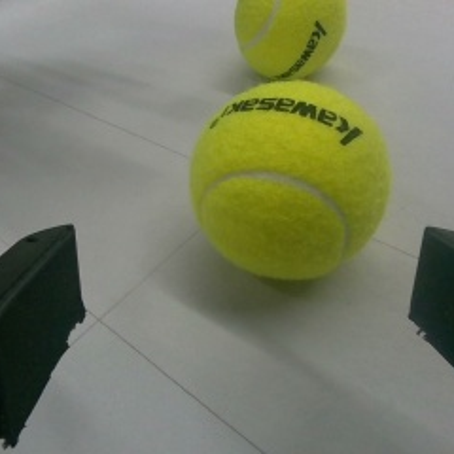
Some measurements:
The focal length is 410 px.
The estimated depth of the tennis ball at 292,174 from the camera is 0.112 meters.
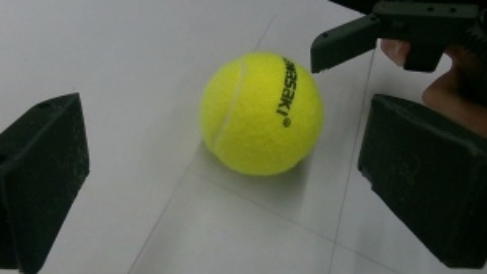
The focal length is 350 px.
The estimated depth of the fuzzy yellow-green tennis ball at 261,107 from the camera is 0.161 meters.
